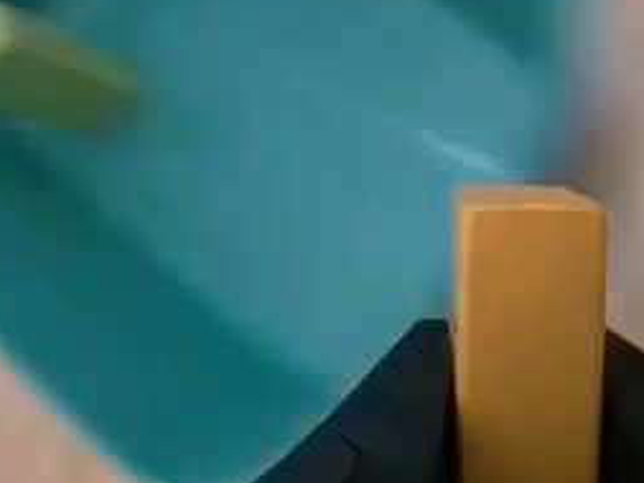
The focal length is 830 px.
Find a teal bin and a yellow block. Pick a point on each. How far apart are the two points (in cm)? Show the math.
Teal bin: at (194, 258), depth ~ 26.3 cm
Yellow block: at (533, 232), depth ~ 8.1 cm
Difference in the image plane ~ 8.5 cm
Depth difference = 26.3 - 8.1 = 18.2 cm
Distance = sqrt(difference in the image plane**2 + depth difference**2) = sqrt(8.5**2 + 18.2**2) = 20.1 cm
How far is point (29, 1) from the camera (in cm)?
27.2
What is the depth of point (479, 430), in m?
0.082
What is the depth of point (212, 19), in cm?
26.9
